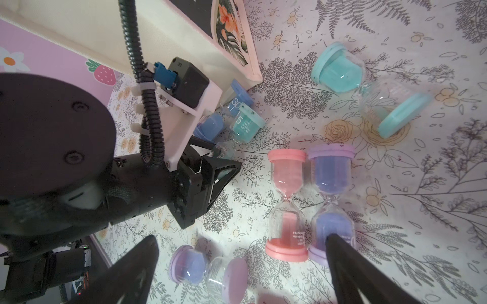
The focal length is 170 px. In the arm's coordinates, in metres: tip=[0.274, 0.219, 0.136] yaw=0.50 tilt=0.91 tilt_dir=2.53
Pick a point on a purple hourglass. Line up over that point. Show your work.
Purple hourglass: at (330, 196)
Going straight down, the gripper lands at: (288, 230)
Error right in the image: about 0.041 m
Error up in the image: about 0.030 m
Image right, in the arm's axes = (cos(yaw), sin(yaw)) = (cos(0.50), sin(0.50)) = (0.878, 0.479)
Image up, in the arm's axes = (-sin(yaw), cos(yaw)) = (-0.479, 0.878)
Move = error right * image right + error up * image up = 0.041 * (0.878, 0.479) + 0.030 * (-0.479, 0.878) = (0.022, 0.046) m
Goal = tip + move = (0.274, 0.219) + (0.022, 0.046) = (0.296, 0.265) m
Length of the move = sqrt(0.022^2 + 0.046^2) = 0.051 m
Lined up before moving (within 0.02 m)? 0.051 >= 0.02, so no
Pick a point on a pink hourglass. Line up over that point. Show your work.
Pink hourglass: at (287, 200)
Going straight down, the gripper lands at: (288, 230)
Error right in the image: about -0.002 m
Error up in the image: about 0.027 m
Image right, in the arm's axes = (cos(yaw), sin(yaw)) = (cos(0.50), sin(0.50)) = (0.878, 0.479)
Image up, in the arm's axes = (-sin(yaw), cos(yaw)) = (-0.479, 0.878)
Move = error right * image right + error up * image up = -0.002 * (0.878, 0.479) + 0.027 * (-0.479, 0.878) = (-0.015, 0.023) m
Goal = tip + move = (0.274, 0.219) + (-0.015, 0.023) = (0.259, 0.242) m
Length of the move = sqrt((-0.015)^2 + 0.023^2) = 0.027 m
Lined up before moving (within 0.02 m)? 0.027 >= 0.02, so no
